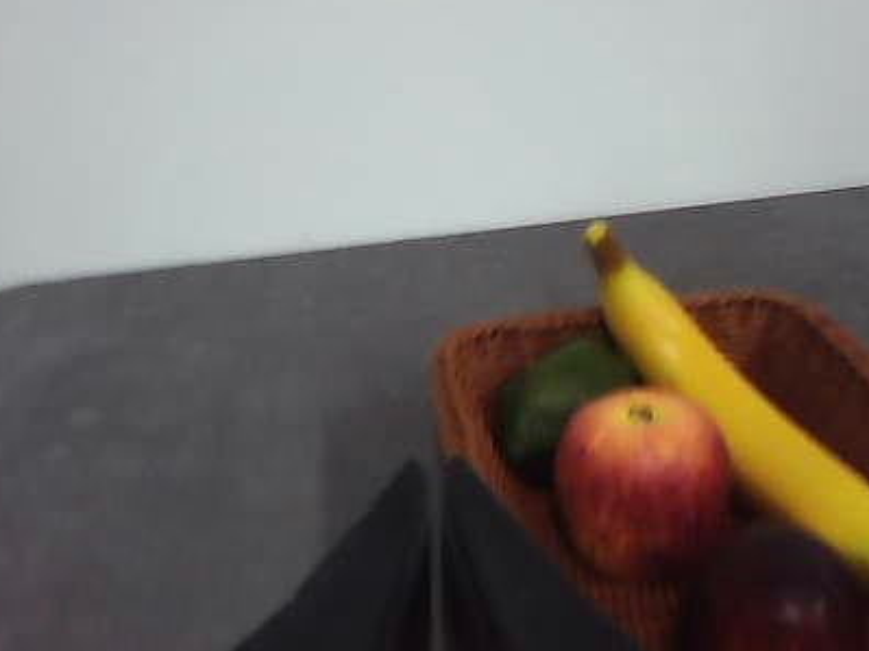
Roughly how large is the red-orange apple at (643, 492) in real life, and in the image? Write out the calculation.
Actual size ≈ 7.3 cm
Edges: (636, 386), (650, 575)
Size in pixels = sqrt((650 - 636)^2 + (575 - 386)^2) = 190 px
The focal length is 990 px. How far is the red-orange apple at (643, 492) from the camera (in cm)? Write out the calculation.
Depth = focal length * actual size / size in pixels = 990 * 7.3 / 190 = 38.0 cm
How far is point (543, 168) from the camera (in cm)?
78.1
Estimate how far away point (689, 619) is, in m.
0.33
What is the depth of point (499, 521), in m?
0.10
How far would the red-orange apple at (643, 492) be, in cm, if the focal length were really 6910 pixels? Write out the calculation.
Depth = focal length * actual size / size in pixels = 6910 * 7.3 / 190 = 265.5 cm
